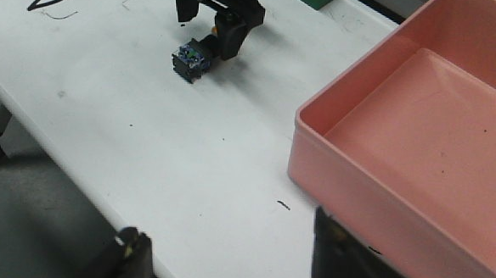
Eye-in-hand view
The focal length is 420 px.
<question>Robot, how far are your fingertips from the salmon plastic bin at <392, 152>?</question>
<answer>The fingertips are 0.41 m from the salmon plastic bin at <392, 152>.</answer>
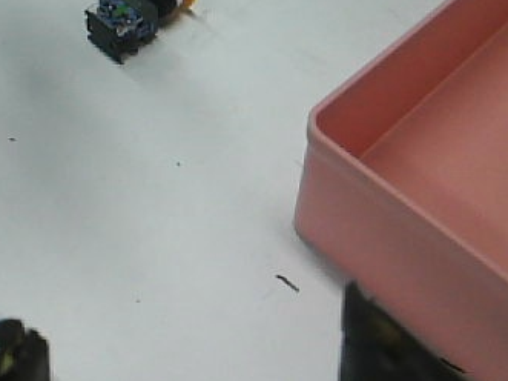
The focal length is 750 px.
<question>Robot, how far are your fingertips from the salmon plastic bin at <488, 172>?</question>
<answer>The fingertips are 0.42 m from the salmon plastic bin at <488, 172>.</answer>
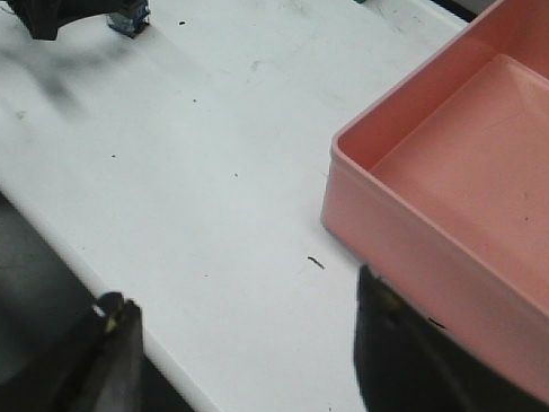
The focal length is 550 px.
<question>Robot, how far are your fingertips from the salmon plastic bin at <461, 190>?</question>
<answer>The fingertips are 0.42 m from the salmon plastic bin at <461, 190>.</answer>
